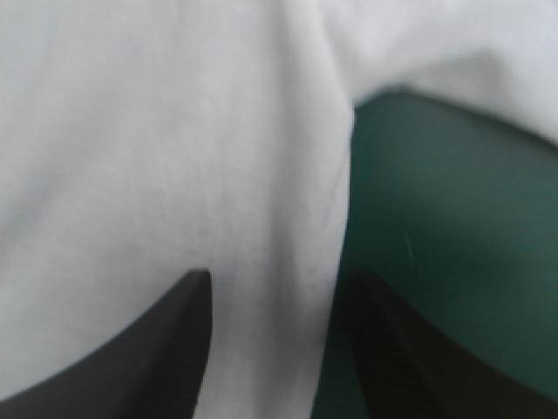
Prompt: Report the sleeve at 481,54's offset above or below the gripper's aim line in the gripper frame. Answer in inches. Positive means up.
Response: +2.6

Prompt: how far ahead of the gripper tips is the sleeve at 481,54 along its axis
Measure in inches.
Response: 0.5

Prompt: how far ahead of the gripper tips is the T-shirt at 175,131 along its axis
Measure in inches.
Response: 0.7

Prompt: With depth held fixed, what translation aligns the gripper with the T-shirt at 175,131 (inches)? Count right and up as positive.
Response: (-1.2, +1.8)

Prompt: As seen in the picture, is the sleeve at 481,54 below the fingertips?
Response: no

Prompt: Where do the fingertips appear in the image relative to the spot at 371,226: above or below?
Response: below

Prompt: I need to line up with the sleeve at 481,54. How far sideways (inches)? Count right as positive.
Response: +2.0

